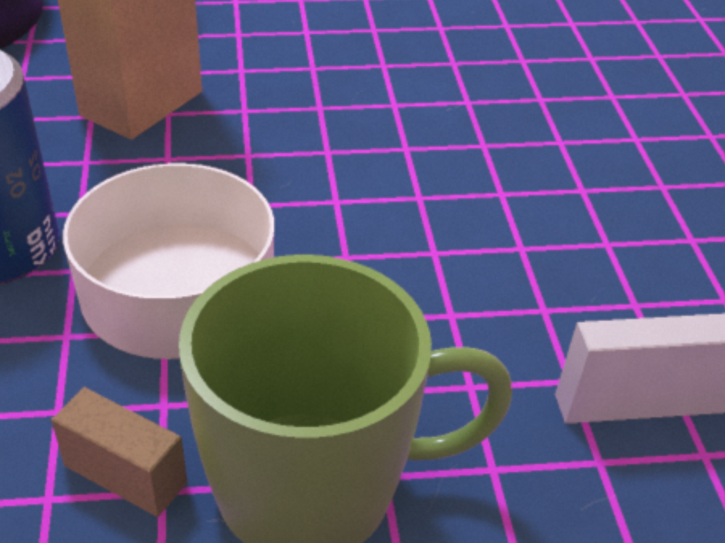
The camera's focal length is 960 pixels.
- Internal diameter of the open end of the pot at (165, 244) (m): 0.104
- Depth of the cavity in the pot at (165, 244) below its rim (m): 0.041
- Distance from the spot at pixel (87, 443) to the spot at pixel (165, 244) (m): 0.167
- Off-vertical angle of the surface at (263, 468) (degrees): 2
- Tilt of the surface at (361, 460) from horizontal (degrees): 88
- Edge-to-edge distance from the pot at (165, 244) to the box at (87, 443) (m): 0.052
